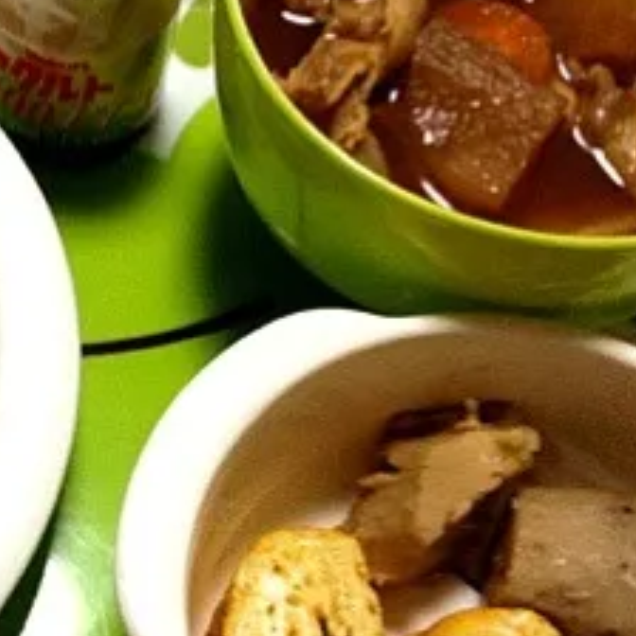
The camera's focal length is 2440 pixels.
Q: Estimate the camera's range to the spot at (393, 114). Answer in cm.
A: ~40.4 cm
Q: distance camera the carrot piece at (503, 32)
Answer in cm.
A: ~40.8 cm
Q: From the camera, how far is the spot at (137, 197), in cm?
A: ~44.4 cm
Q: What is the distance between the camera and the spot at (78, 220), in cm?
A: ~44.2 cm
Q: Need depth of the spot at (109, 461) from the camera. Answer in cm.
A: ~41.8 cm
Q: So how far is the carrot piece at (503, 32) from the spot at (78, 220), in cm?
A: ~8.2 cm
